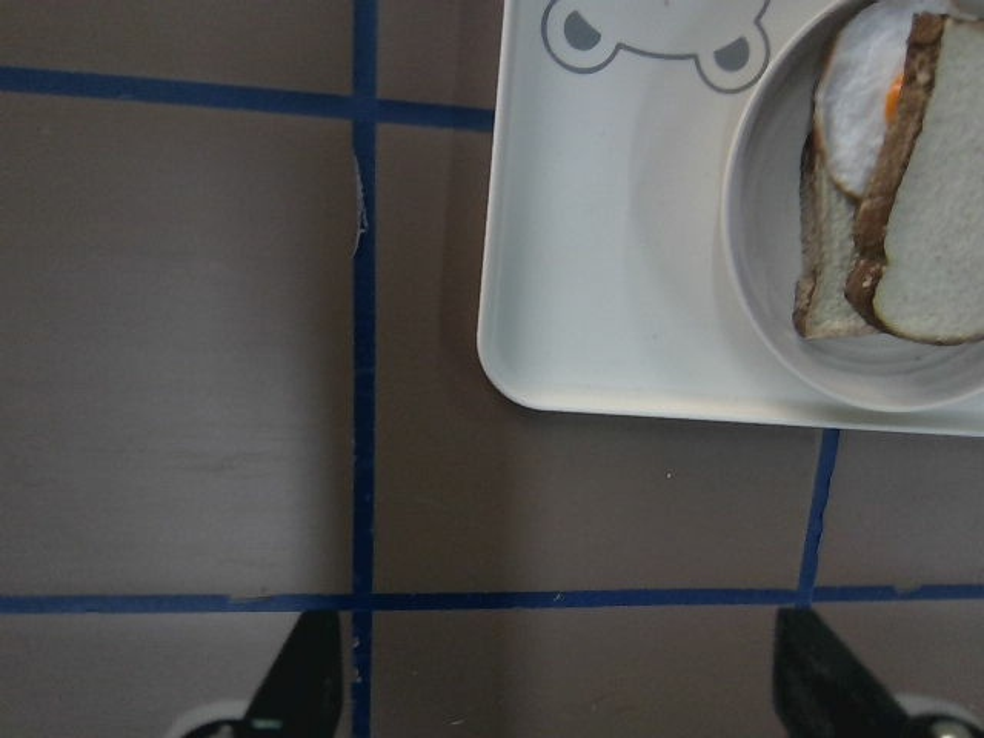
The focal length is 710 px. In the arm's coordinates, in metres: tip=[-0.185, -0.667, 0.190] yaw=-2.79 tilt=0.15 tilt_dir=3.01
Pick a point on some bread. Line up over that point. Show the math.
Bread: pixel (941, 202)
Spot straight below the gripper: (471, 418)
Gap right in the picture ≈ 0.200 m
Gap up in the picture ≈ 0.098 m
Picture right, in the arm's axes = (cos(yaw), sin(yaw)) = (cos(-2.79), sin(-2.79)) = (-0.939, -0.344)
Picture up, in the arm's axes = (-sin(yaw), cos(yaw)) = (0.344, -0.939)
Move = gap right × picture right + gap up × picture up = 0.200 × (-0.939, -0.344) + 0.098 × (0.344, -0.939) = (-0.154, -0.161) m
Target = tip + move = (-0.185, -0.667) + (-0.154, -0.161) = (-0.339, -0.828) m
Length of the move = √((-0.154)² + (-0.161)²) = 0.223 m
Lined up already (within 0.02 m)? 0.223 ≥ 0.02, so no
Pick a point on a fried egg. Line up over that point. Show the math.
Fried egg: pixel (857, 96)
Spot straight below the gripper: (471, 418)
Gap right in the picture ≈ 0.169 m
Gap up in the picture ≈ 0.145 m
Picture right, in the arm's axes = (cos(yaw), sin(yaw)) = (cos(-2.79), sin(-2.79)) = (-0.939, -0.344)
Picture up, in the arm's axes = (-sin(yaw), cos(yaw)) = (0.344, -0.939)
Move = gap right × picture right + gap up × picture up = 0.169 × (-0.939, -0.344) + 0.145 × (0.344, -0.939) = (-0.109, -0.194) m
Target = tip + move = (-0.185, -0.667) + (-0.109, -0.194) = (-0.294, -0.861) m
Length of the move = √((-0.109)² + (-0.194)²) = 0.223 m
Lined up already (within 0.02 m)? 0.223 ≥ 0.02, so no
